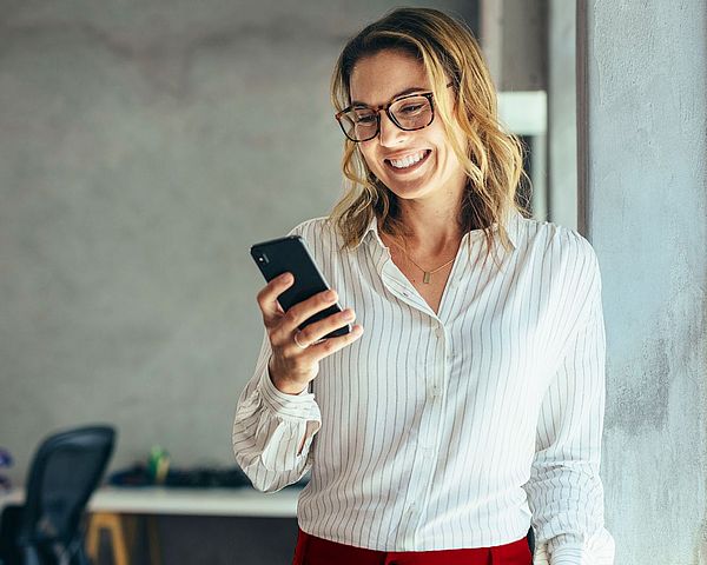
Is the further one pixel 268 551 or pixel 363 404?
pixel 268 551

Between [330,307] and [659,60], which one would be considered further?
[659,60]

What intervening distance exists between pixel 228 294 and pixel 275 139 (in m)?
0.84

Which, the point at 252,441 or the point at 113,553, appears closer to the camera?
the point at 252,441

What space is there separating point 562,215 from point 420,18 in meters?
2.03

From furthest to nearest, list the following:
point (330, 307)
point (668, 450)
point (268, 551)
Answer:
1. point (268, 551)
2. point (668, 450)
3. point (330, 307)

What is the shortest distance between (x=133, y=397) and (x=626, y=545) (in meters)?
3.89

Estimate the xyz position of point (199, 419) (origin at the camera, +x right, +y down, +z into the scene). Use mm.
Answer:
(-788, 704, 5164)

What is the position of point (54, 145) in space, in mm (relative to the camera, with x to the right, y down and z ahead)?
(-1571, -722, 5301)

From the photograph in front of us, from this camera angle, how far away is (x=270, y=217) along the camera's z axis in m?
5.19

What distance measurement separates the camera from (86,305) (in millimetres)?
5258

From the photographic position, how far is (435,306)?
1428 millimetres

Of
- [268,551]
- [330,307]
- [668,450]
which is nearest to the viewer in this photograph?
[330,307]

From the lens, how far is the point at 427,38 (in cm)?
145

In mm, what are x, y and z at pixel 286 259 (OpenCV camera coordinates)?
(-89, -31, 1340)

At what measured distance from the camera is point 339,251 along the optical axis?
4.97ft

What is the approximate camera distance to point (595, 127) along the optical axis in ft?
5.47

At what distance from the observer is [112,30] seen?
5305mm

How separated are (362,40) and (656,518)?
899 millimetres

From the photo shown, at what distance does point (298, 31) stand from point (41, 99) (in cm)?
140

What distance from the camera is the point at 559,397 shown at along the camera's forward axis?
1.43 metres

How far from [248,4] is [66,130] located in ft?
3.82

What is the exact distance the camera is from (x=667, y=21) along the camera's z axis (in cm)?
166
